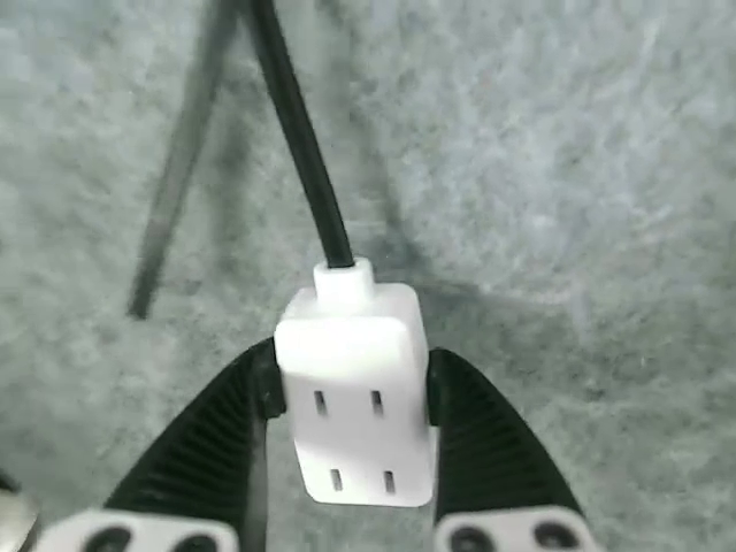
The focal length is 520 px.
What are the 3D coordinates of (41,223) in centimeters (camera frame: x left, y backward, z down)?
(8.4, -13.8, -1.2)

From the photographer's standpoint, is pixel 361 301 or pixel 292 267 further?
pixel 292 267

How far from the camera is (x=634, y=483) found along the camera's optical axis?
0.538 ft

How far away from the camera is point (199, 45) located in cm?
11.0

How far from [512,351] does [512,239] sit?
0.034m

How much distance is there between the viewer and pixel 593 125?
110mm

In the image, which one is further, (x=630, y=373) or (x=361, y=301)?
(x=630, y=373)

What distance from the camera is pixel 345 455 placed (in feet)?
0.392

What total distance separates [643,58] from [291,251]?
0.286ft

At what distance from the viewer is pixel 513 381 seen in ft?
0.485

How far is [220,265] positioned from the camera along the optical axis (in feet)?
0.452

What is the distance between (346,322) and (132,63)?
73 mm

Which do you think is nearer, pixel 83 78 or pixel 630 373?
pixel 83 78

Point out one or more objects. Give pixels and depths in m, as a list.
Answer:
- empty socket (351,403): 0.113 m

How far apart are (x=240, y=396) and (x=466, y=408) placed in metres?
0.045

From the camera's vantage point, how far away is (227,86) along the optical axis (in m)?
0.114

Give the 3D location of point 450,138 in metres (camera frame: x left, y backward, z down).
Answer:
(-0.019, -0.114, -0.029)

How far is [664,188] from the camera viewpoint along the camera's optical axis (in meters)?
0.115
